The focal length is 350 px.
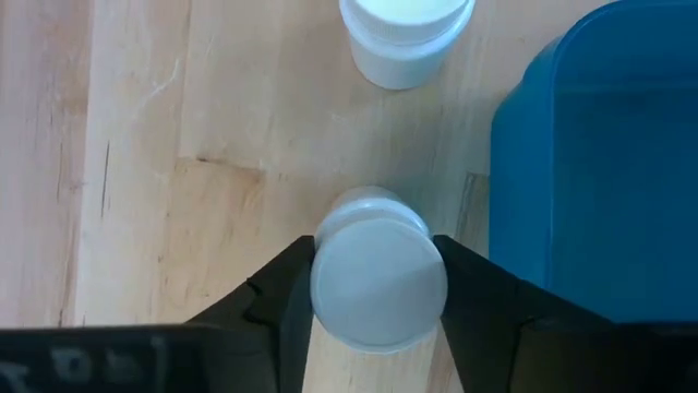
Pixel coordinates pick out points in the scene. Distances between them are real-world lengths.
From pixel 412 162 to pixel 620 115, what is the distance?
0.087 meters

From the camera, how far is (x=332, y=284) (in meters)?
0.091

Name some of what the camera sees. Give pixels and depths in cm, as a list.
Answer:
- white-capped pill bottle (377, 281): 9.0 cm

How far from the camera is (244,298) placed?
0.220 feet

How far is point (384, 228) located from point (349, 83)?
86mm

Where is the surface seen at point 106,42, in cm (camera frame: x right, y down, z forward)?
(-11.0, -7.0, 16.0)

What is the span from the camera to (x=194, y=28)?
0.512 ft

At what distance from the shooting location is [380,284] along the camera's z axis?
0.296 feet

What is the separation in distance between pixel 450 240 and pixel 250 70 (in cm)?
11.3

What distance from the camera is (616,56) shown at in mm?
118

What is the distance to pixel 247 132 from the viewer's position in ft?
0.522

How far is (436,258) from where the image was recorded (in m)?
0.089

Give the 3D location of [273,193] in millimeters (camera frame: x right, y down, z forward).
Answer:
(-34, -1, 161)

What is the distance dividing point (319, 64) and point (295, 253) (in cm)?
9.5

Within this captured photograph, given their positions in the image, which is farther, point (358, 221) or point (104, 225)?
point (104, 225)

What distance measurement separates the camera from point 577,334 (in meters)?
0.047

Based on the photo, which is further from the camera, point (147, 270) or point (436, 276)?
point (147, 270)

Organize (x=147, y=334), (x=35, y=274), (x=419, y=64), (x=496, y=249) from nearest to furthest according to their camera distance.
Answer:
(x=147, y=334)
(x=419, y=64)
(x=496, y=249)
(x=35, y=274)
